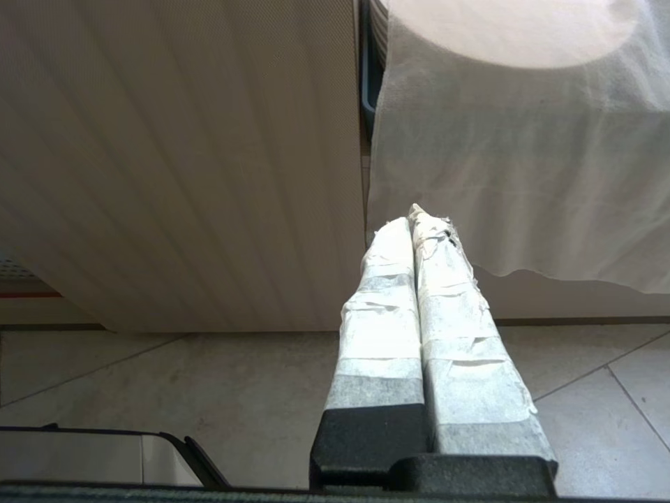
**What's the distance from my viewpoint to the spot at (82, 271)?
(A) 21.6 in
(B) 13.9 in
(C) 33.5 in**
(A) 21.6 in

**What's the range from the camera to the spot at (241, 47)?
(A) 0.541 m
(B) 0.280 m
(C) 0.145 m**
(B) 0.280 m

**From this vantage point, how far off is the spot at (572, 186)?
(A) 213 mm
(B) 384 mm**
(B) 384 mm

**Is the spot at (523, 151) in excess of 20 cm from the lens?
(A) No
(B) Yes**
(B) Yes

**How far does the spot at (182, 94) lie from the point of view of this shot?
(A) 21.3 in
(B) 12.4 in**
(B) 12.4 in

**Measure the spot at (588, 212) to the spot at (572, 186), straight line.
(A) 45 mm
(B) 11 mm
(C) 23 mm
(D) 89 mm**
(A) 45 mm

